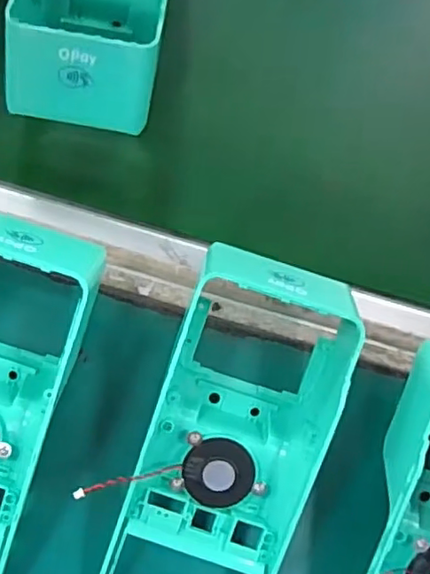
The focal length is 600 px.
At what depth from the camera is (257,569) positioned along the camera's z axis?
283 millimetres

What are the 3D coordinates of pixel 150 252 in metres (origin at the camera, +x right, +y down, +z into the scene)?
(-0.038, -0.019, 0.343)

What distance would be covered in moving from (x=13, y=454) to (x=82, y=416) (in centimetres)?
4.2

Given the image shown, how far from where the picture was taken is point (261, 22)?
412 mm

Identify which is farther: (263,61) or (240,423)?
(263,61)

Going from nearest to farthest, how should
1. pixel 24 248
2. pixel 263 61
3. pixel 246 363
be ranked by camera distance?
1. pixel 24 248
2. pixel 246 363
3. pixel 263 61

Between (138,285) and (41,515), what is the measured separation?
0.135m

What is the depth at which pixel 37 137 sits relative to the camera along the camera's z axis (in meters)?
0.352

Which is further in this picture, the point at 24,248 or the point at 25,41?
the point at 25,41

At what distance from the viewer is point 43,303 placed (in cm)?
31.6

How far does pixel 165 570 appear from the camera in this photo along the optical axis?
293 millimetres

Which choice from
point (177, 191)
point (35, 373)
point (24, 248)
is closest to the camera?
point (24, 248)

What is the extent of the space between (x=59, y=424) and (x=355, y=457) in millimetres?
156

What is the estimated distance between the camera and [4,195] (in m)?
0.338

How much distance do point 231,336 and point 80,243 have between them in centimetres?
9.7

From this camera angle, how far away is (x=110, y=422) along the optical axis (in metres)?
0.303

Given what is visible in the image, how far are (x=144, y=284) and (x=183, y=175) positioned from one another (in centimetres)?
7.4

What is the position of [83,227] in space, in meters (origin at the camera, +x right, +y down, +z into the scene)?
(-0.076, -0.034, 0.341)

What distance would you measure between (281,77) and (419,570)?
0.307 meters

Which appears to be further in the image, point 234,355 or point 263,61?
point 263,61

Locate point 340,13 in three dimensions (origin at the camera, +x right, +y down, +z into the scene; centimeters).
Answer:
(7.9, -17.7, 42.8)

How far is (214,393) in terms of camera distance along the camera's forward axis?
31.2 cm

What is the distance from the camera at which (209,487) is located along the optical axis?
28.5 centimetres
